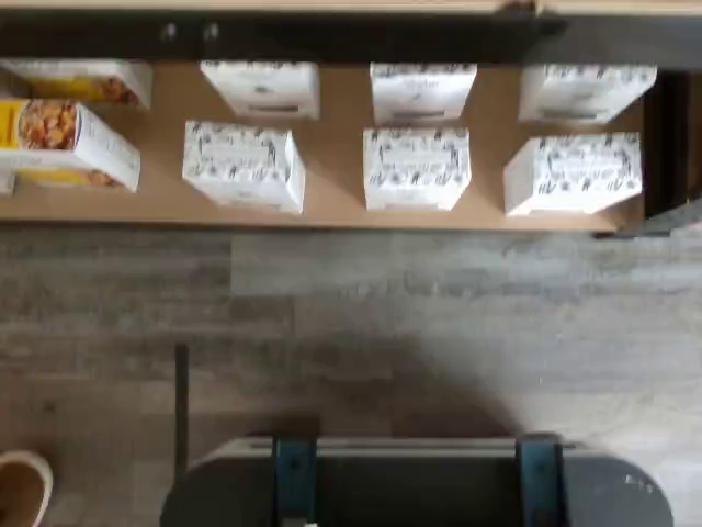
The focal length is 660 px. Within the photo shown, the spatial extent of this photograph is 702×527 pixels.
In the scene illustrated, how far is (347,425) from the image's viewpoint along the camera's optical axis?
39.05 inches

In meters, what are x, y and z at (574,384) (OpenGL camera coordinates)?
(0.316, -0.161, -0.981)

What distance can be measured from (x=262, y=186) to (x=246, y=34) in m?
0.458

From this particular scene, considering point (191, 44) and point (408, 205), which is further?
point (408, 205)

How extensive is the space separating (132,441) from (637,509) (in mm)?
711

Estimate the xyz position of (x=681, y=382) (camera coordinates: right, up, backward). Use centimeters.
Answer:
(47.0, -15.6, -97.5)

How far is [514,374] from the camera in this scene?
98.6 centimetres

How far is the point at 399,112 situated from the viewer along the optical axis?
2.942 ft

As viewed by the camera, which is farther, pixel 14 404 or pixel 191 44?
pixel 14 404

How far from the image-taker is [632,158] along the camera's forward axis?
747 mm

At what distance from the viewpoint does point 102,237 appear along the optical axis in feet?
3.379

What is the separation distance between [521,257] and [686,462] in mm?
379

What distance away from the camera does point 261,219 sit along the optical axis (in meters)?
0.946

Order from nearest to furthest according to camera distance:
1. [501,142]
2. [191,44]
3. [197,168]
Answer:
1. [191,44]
2. [197,168]
3. [501,142]

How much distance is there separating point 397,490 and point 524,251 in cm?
47.6

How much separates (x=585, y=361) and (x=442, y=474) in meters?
0.419

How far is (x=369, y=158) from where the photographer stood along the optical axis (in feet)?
2.508

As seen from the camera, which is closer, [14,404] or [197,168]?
[197,168]

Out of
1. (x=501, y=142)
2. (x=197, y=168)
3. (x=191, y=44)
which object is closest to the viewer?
(x=191, y=44)

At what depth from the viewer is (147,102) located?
3.140 ft

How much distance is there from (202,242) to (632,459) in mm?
719

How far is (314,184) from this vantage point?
37.18 inches

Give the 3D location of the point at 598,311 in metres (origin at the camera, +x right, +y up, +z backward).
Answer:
(0.354, -0.053, -0.987)
